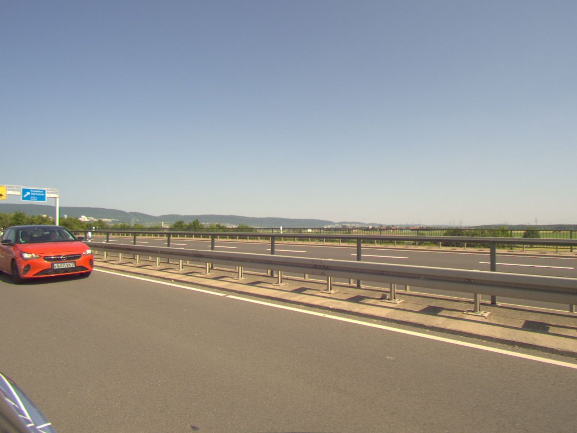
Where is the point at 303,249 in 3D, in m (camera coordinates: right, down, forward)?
(0.97, 2.01, 22.18)

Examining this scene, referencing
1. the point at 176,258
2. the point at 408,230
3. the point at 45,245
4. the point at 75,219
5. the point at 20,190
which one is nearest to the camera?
the point at 176,258

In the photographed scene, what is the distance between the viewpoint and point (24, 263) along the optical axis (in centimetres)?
1040

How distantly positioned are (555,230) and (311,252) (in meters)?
12.1

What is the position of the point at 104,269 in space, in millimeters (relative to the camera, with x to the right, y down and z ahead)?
(-5960, 1656, 11880)

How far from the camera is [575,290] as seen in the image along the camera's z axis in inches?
163

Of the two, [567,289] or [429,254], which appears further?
[429,254]

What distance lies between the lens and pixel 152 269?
36.3 ft

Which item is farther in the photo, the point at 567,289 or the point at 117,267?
the point at 117,267

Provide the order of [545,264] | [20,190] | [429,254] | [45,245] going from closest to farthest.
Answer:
[45,245] → [545,264] → [429,254] → [20,190]

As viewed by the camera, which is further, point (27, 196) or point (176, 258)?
point (27, 196)

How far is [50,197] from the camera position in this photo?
2505 inches

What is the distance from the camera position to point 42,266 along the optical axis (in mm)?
10734

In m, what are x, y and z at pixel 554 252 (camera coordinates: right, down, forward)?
(12.32, 1.64, 16.28)

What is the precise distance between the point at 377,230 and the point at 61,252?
56.9 feet

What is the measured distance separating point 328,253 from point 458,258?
21.4 ft

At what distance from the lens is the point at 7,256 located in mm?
10315

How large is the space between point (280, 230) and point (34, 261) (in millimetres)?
18150

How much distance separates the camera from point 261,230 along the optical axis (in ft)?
100

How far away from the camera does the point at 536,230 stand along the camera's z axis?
56.7ft

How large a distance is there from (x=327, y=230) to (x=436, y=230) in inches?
311

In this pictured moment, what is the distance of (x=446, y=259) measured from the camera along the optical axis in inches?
610

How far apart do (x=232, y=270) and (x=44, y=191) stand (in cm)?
6417
